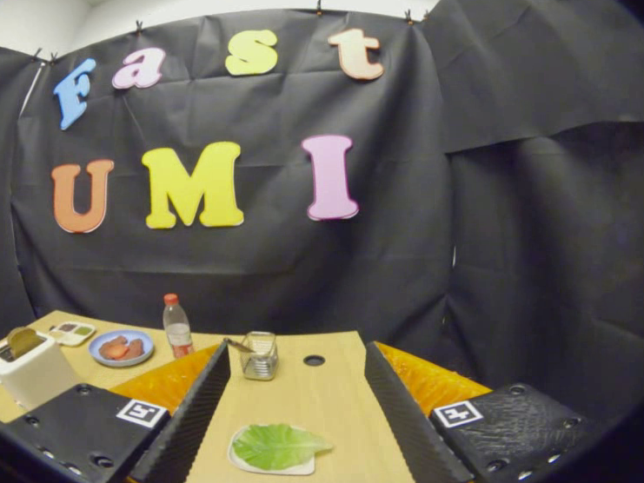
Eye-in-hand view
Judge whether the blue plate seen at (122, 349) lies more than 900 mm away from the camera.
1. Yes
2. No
2. No
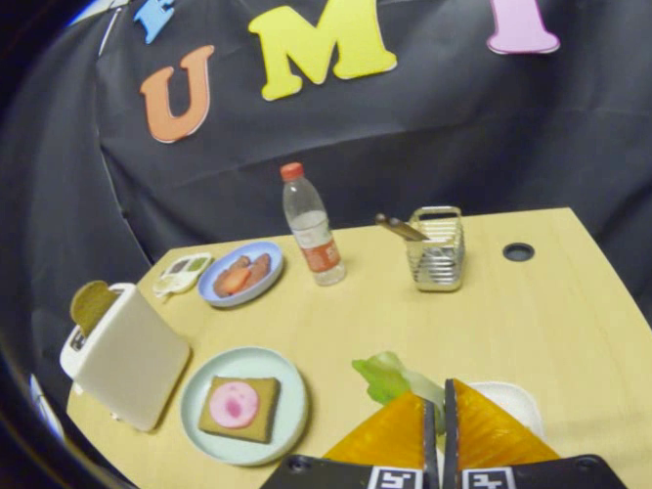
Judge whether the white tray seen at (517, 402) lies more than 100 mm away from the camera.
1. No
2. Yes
2. Yes
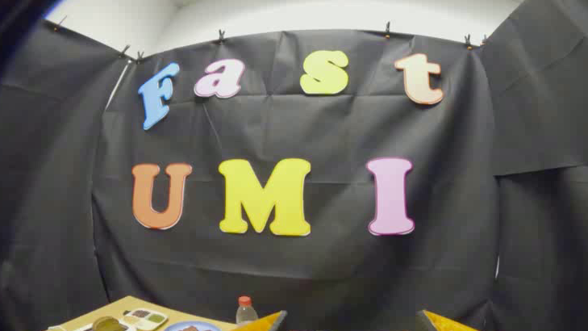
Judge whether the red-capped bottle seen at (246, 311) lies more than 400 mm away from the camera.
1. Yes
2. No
1. Yes
